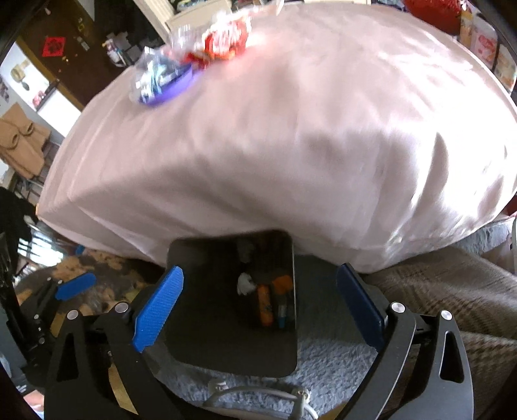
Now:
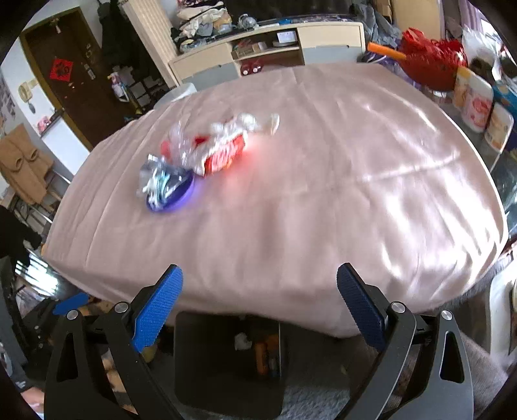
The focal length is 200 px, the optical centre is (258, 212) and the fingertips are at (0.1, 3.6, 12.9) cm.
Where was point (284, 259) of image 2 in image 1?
[301, 100]
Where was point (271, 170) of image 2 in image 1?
[277, 50]
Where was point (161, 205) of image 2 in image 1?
[154, 96]
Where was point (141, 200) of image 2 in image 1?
[133, 105]
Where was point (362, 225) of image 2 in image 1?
[388, 81]
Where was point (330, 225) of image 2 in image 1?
[351, 77]
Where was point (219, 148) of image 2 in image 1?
[222, 27]
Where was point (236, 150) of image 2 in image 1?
[239, 37]
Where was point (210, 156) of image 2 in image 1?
[211, 33]
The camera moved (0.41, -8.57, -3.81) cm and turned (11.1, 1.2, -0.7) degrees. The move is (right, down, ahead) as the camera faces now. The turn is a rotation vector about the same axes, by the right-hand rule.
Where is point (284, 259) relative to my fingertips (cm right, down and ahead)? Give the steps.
Same point in image 1: (301, 100)
Lens distortion: too large to triangulate
Estimated depth ≈ 16.0 cm
Right of the camera ≈ 2.2 cm
Down from the camera ≈ 3.9 cm
Offset = (right, down, depth) - fingertips = (2.2, 3.9, 16.0) - (0.1, 3.6, 12.9) = (2.1, 0.3, 3.1) cm
Between the fingers? no
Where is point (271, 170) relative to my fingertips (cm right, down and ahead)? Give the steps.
Same point in image 1: (277, 50)
Lens distortion: too large to triangulate
Estimated depth ≈ 22.0 cm
Right of the camera = (x - centre x) · depth / focal length = (271 - 258) · 22.0 / 200 = 1.4 cm
Down from the camera = (y - centre y) · depth / focal length = (170 - 212) · 22.0 / 200 = -4.6 cm
Offset = (right, down, depth) - fingertips = (1.4, -4.6, 22.0) - (0.1, 3.6, 12.9) = (1.3, -8.2, 9.1) cm
Between the fingers? no
